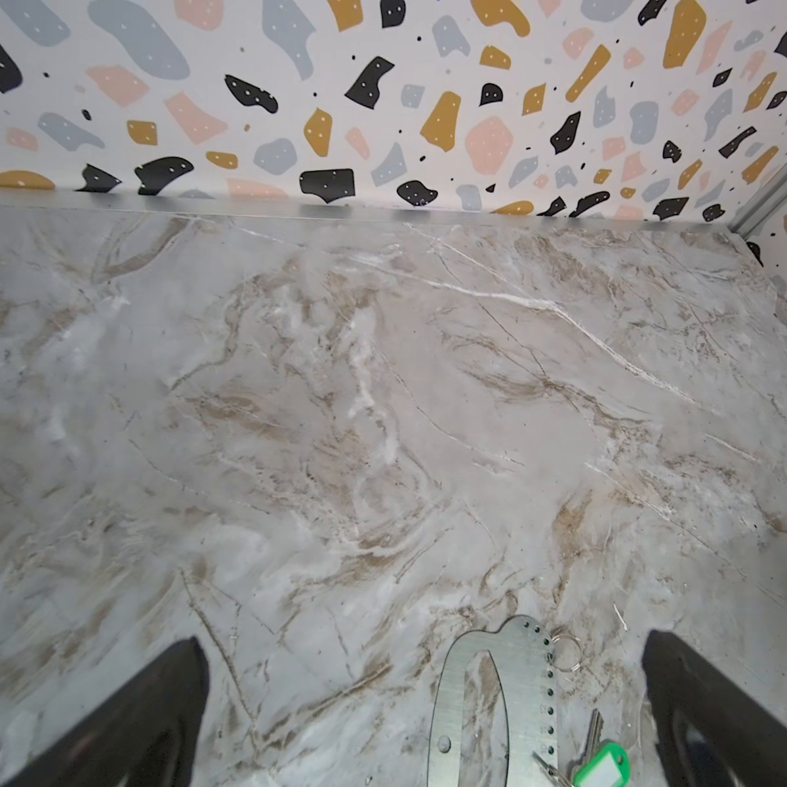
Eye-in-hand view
In this picture, the bright green plastic key tag at column 612, row 763 is left of the gripper or right? Answer in a sentence.
I'd say right.

What is the projected distance from the fingertips to the bright green plastic key tag at column 612, row 763 along the approach direction? No need to be exact. Tell me briefly.
About 10 cm along the axis.

Is it an upward or downward move in the gripper's image to point at the bright green plastic key tag at column 612, row 763? Tell me briefly.
Needs to go down.

